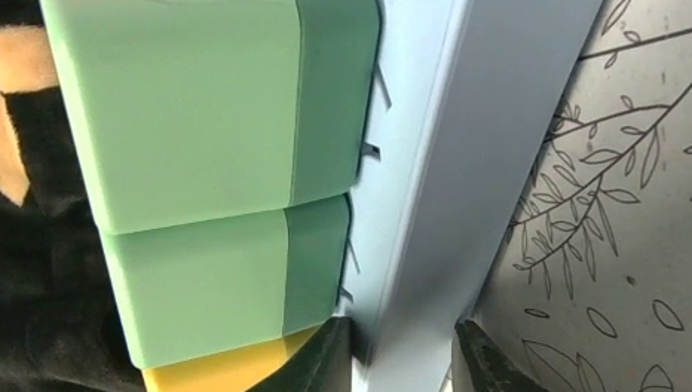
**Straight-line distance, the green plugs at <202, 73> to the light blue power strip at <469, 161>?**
roughly 43 mm

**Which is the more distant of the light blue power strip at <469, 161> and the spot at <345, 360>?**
the spot at <345, 360>

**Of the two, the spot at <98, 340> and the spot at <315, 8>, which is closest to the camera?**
the spot at <315, 8>

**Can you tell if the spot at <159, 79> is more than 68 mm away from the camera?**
yes

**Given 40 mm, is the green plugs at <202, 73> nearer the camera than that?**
no

